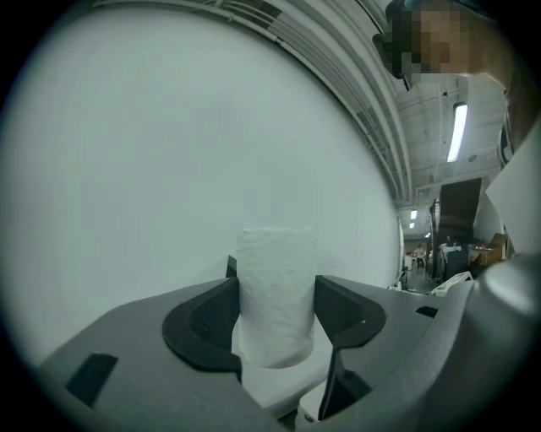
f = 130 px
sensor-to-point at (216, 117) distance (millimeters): 280
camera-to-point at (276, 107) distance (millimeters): 422
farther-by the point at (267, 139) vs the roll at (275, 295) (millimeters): 301
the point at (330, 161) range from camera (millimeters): 596
